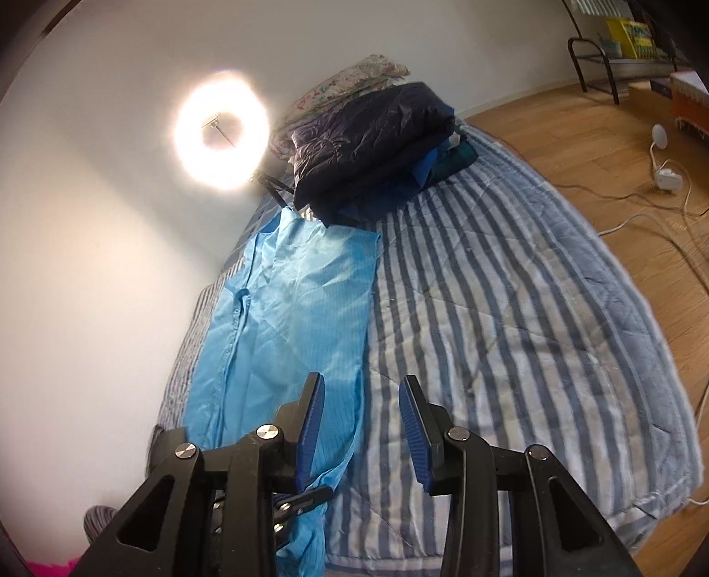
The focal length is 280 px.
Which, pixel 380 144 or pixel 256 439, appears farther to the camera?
pixel 380 144

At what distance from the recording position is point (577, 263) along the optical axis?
205mm

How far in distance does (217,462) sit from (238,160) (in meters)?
0.888

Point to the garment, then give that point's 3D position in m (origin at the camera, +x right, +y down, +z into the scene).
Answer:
(292, 311), at (-0.100, 0.036, 0.439)

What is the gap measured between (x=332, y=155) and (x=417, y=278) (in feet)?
0.808

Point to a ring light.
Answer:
(221, 130)

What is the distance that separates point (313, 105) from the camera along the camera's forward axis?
3.504ft

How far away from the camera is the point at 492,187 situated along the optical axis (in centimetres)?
35.0

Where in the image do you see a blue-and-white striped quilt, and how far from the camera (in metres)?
[511, 331], 0.217 metres

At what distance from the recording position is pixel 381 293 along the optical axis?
362 millimetres

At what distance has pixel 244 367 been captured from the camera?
0.423 meters

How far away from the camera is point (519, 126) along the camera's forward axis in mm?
1059

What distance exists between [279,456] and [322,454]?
8.69 inches

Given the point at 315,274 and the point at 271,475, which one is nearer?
the point at 271,475

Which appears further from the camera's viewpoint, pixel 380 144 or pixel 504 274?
pixel 380 144

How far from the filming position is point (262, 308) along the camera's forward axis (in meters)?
0.497

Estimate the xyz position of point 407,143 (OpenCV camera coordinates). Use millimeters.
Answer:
(78, -217, 372)

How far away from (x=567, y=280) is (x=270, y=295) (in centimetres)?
47.0

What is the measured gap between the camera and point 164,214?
35.59 inches

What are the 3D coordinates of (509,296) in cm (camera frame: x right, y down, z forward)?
(14.8, 0.7, 23.8)
